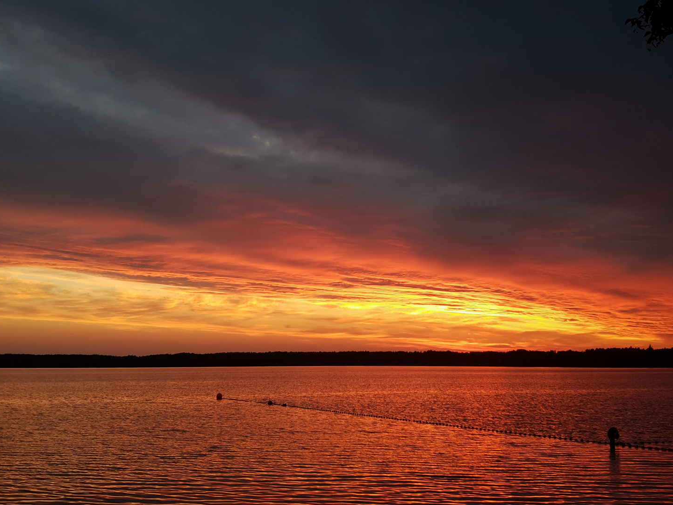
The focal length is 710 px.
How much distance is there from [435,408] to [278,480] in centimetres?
4675

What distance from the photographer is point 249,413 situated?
64944 mm

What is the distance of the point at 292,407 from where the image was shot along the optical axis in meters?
72.5

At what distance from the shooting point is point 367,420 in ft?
181

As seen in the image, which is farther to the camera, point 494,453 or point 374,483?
point 494,453

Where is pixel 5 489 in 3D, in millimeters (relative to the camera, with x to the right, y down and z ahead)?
(-11427, 8230, 25025)

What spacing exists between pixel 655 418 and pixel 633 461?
28356 millimetres

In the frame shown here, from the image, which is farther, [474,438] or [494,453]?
[474,438]

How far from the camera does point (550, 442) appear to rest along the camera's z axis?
124 ft

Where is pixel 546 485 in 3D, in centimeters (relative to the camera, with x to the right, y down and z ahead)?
(713, 792, 2396)

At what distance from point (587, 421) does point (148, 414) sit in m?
37.8

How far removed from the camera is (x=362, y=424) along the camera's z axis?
51.0 metres

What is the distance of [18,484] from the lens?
2618cm

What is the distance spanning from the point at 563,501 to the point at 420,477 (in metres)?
6.14

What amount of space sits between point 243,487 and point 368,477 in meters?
4.72

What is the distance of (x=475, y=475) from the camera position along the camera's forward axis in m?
26.3

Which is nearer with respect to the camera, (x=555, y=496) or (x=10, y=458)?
(x=555, y=496)

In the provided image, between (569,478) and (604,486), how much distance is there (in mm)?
2113

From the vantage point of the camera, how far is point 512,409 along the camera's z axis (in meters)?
68.8

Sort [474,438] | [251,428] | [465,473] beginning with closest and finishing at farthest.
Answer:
[465,473], [474,438], [251,428]

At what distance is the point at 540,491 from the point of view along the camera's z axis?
75.2ft

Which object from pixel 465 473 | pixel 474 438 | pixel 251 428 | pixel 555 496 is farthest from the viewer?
pixel 251 428

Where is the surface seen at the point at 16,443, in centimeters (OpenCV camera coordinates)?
(-1778, 1067, 4018)
